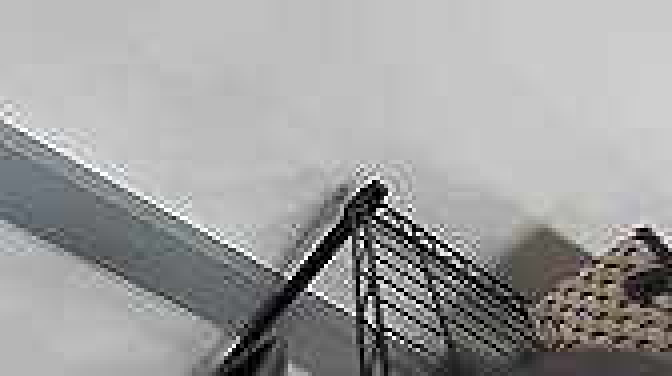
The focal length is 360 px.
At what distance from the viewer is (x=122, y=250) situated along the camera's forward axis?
1.772 ft

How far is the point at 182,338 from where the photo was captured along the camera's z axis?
66.6 centimetres

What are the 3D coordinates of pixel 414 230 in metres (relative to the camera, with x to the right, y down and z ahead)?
(0.119, 0.046, 0.515)

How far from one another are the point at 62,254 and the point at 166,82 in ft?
1.163

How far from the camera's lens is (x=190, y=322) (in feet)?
2.137

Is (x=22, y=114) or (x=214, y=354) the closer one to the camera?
(x=22, y=114)

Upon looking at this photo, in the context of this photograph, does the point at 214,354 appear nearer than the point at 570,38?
No

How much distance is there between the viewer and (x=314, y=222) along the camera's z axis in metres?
0.555

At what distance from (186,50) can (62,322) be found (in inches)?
21.80

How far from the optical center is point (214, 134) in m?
0.496

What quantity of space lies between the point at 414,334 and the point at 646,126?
463mm

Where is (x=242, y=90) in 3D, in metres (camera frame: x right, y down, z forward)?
(-0.116, -0.141, 0.467)

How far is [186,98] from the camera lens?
474 millimetres

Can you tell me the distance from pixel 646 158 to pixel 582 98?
0.430 feet

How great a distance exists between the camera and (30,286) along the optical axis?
2.009ft

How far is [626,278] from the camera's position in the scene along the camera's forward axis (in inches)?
15.68

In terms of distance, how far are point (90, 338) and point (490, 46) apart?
82.0cm

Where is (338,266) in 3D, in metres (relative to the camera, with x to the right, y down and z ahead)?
(0.011, 0.112, 0.592)

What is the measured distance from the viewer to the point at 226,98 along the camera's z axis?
47.2cm

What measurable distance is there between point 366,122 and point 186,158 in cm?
26.1
